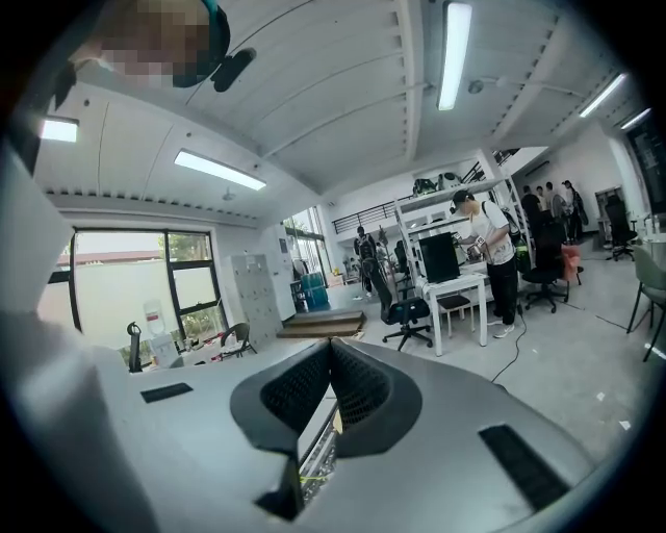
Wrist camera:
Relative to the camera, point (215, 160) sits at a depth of 45.7 in.
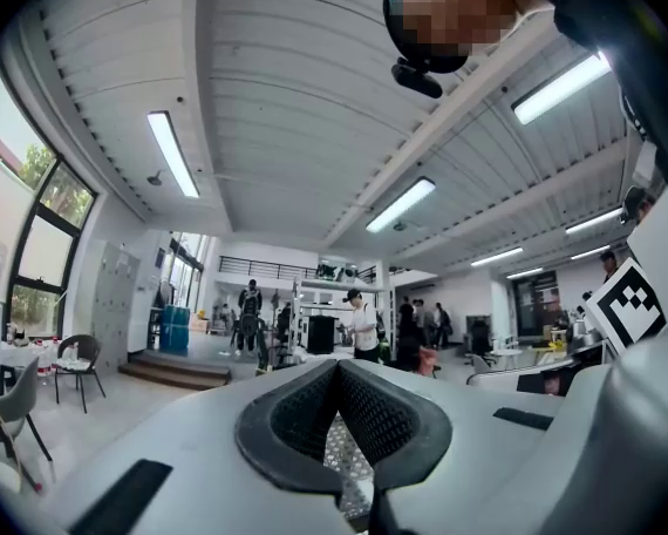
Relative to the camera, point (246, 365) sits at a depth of 97.9 in.
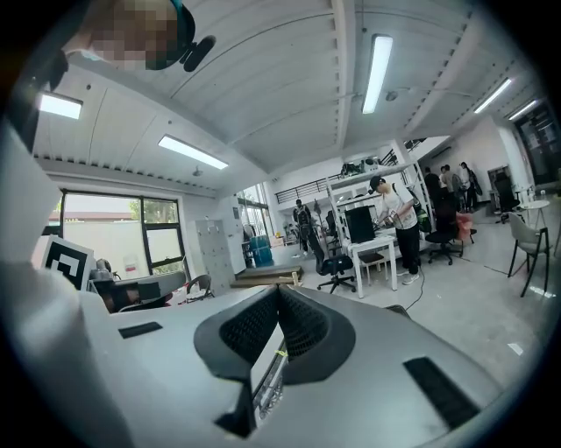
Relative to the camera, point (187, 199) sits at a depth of 102.5 in.
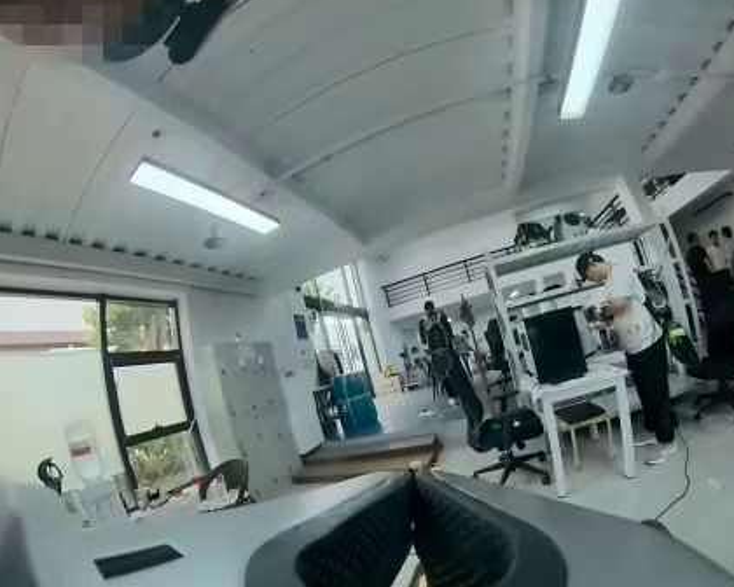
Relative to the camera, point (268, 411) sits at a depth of 103.7 in.
